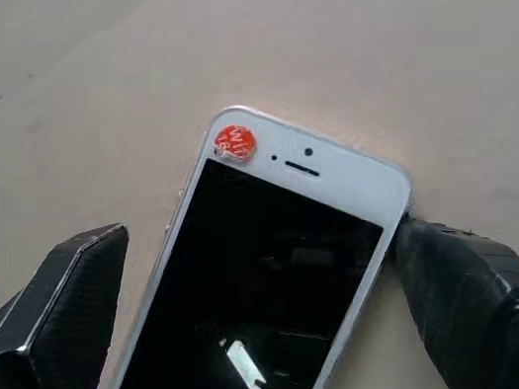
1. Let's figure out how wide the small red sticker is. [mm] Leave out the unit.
12
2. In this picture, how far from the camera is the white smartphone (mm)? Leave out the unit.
104
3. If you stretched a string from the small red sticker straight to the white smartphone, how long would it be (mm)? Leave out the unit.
43
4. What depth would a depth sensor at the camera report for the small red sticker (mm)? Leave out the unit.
110
